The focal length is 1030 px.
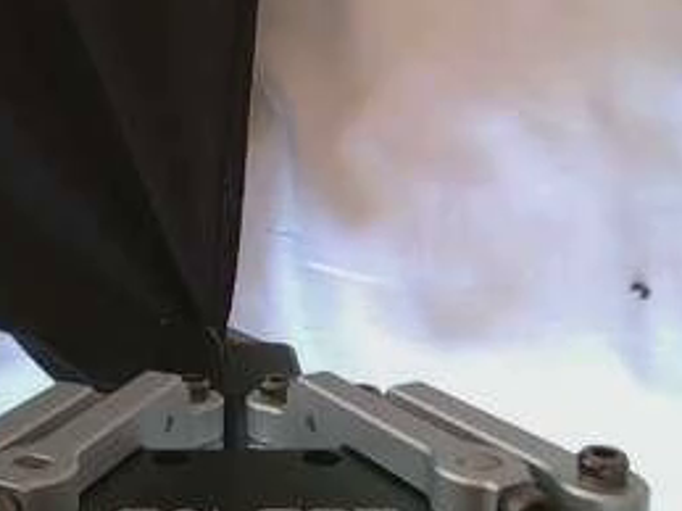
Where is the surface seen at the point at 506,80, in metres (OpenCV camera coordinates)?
(0.042, -0.045, 0.271)

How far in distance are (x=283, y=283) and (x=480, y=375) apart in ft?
0.181

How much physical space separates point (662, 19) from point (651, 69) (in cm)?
1.5

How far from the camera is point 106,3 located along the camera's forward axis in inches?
10.50

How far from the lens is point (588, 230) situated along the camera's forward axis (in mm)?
267

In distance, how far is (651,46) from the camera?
10.69 inches

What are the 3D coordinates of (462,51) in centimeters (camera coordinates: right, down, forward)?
(3.1, -5.4, 27.3)

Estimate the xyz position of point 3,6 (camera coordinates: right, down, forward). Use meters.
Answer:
(-0.094, -0.070, 0.275)

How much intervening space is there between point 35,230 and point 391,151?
96 mm

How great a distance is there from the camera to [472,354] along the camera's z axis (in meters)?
0.273

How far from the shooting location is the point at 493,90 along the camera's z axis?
27.1 cm

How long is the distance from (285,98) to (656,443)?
0.413ft

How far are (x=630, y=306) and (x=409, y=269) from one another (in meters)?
0.053

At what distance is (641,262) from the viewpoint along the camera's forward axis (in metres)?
0.266

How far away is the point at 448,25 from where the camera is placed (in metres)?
0.276

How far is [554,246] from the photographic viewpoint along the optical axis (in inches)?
10.57

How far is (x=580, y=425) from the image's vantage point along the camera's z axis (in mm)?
274
